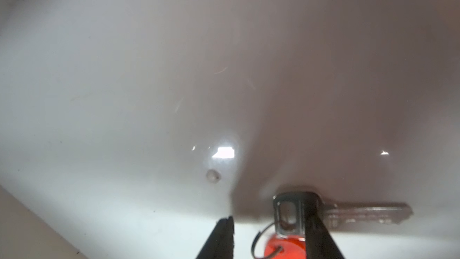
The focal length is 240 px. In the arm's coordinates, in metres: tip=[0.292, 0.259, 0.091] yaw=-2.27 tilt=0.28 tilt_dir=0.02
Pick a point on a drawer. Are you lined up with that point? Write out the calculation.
Drawer: pixel (98, 96)
Spot straight below the gripper: (269, 223)
Offset right in the image ~ -0.067 m
Offset up in the image ~ 0.050 m
Image right, in the arm's axes = (cos(yaw), sin(yaw)) = (cos(-2.27), sin(-2.27)) = (-0.644, -0.765)
Image up, in the arm's axes = (-sin(yaw), cos(yaw)) = (0.765, -0.644)
Move = offset right * image right + offset up * image up = -0.067 * (-0.644, -0.765) + 0.050 * (0.765, -0.644) = (0.081, 0.019) m
New position = tip + move = (0.292, 0.259) + (0.081, 0.019) = (0.373, 0.278) m
Length of the move = sqrt(0.081**2 + 0.019**2) = 0.083 m
Lined up (within 0.02 m)? 0.083 >= 0.02, so no
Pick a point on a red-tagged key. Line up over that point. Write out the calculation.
Red-tagged key: pixel (288, 212)
Spot straight below the gripper: (269, 223)
Offset right in the image ~ 0.008 m
Offset up in the image ~ 0.007 m
Image right, in the arm's axes = (cos(yaw), sin(yaw)) = (cos(-2.27), sin(-2.27)) = (-0.644, -0.765)
Image up, in the arm's axes = (-sin(yaw), cos(yaw)) = (0.765, -0.644)
Move = offset right * image right + offset up * image up = 0.008 * (-0.644, -0.765) + 0.007 * (0.765, -0.644) = (0.000, -0.011) m
New position = tip + move = (0.292, 0.259) + (0.000, -0.011) = (0.292, 0.248) m
Length of the move = sqrt(0.000**2 + (-0.011)**2) = 0.011 m
Lined up before moving (within 0.02 m)? 0.011 < 0.02, so yes
